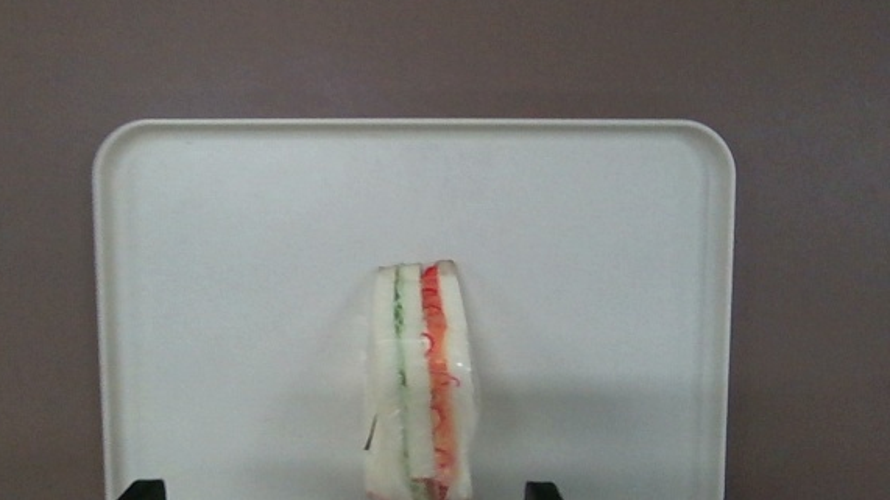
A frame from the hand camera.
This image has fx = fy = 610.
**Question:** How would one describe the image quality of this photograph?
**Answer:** The image is somewhat soft and grainy, with muted, dim lighting.

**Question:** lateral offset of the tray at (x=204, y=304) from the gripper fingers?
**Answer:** left by 0.102 metres

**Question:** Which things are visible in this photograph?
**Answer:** A wrapped sandwich, a tray, a brownish surface and dark gripper tips.

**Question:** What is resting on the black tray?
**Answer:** The tray is white, not black; a sandwich rests on it.

